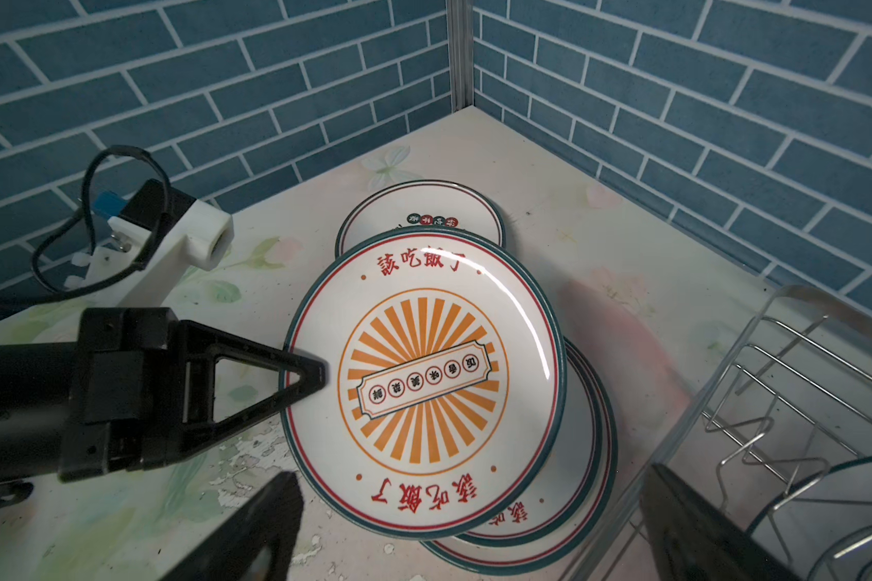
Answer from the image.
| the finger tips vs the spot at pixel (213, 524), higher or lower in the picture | higher |
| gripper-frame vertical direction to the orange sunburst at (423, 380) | down |
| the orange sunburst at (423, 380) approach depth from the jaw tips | 11.2 cm |
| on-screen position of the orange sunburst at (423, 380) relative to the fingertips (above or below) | above |
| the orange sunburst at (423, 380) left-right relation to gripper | left |
